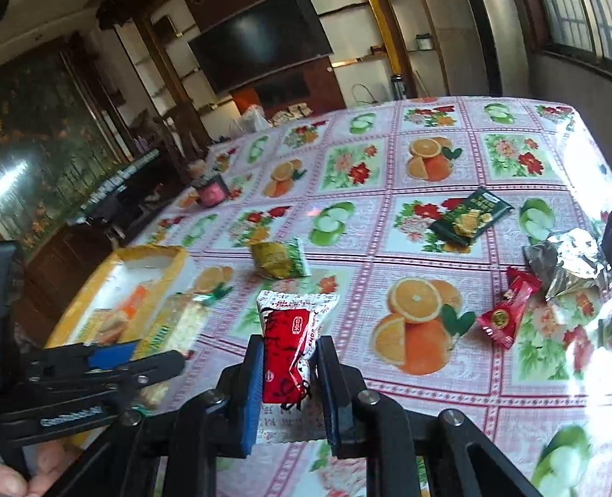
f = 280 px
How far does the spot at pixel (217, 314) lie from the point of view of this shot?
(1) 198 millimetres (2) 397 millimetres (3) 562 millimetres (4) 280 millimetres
(4) 280 millimetres
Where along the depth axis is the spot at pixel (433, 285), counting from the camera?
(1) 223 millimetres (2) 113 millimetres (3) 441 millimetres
(1) 223 millimetres
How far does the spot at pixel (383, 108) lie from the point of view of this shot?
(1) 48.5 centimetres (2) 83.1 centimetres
(1) 48.5 centimetres
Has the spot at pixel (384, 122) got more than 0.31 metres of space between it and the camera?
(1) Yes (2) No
(1) Yes
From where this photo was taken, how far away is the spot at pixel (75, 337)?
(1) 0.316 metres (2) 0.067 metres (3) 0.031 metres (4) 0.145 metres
(1) 0.316 metres
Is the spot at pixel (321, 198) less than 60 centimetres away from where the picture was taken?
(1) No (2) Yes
(2) Yes
